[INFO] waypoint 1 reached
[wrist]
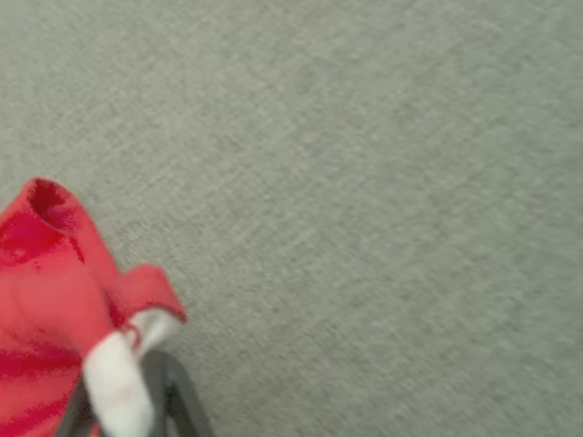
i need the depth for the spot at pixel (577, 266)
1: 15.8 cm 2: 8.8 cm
1
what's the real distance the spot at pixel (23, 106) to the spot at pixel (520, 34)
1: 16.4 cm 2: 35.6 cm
1
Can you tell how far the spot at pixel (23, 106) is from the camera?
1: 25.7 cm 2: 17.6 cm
1
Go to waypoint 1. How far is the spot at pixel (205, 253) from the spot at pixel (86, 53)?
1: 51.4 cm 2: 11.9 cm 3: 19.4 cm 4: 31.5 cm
2
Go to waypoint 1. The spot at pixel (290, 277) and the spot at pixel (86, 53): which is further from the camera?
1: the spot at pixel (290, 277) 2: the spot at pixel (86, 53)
2
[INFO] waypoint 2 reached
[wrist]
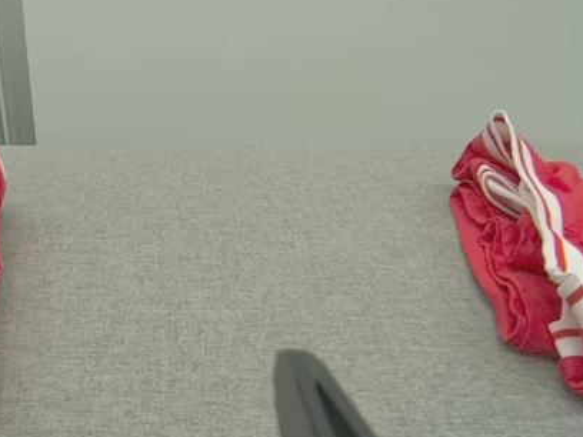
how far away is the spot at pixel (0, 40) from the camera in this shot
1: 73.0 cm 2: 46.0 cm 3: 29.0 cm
1
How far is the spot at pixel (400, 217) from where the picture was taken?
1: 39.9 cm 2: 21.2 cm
1
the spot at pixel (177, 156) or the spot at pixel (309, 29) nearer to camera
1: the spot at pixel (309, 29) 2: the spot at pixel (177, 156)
2
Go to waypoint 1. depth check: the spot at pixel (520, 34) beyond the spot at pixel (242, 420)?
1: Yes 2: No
1
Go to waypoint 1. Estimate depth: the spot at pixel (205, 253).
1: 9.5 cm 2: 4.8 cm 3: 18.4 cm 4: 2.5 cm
3
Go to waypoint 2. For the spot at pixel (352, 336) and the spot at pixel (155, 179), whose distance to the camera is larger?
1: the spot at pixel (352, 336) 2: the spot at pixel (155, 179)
2
